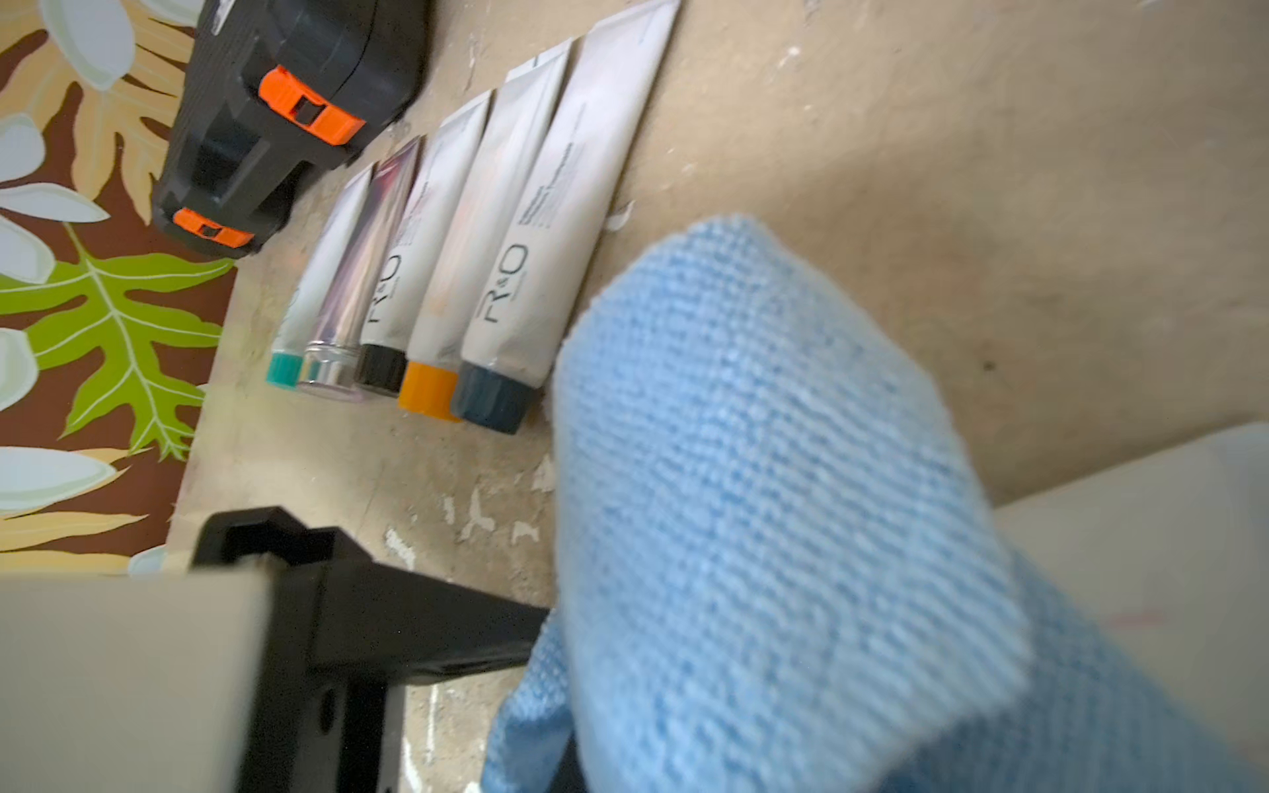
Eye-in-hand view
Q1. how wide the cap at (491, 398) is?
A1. 1.0 inches

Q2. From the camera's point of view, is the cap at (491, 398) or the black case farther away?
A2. the black case

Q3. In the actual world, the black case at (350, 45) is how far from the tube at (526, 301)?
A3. 9.0 inches

